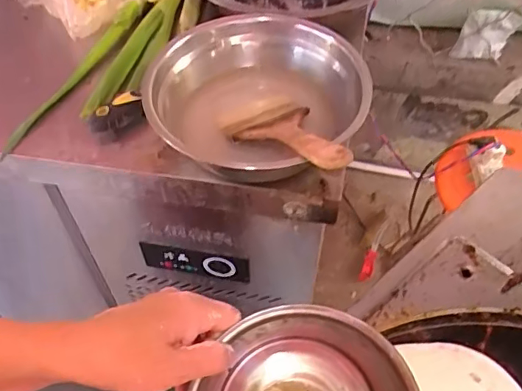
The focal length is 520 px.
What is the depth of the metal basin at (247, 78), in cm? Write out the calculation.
Opposite edges: (141, 99), (372, 99)
True span: about 24.9 cm
Span in the image = 372 - 141 = 231 px
Depth = focal length * true span / span in the image = 520 * 24.9 / 231 = 56.1 cm
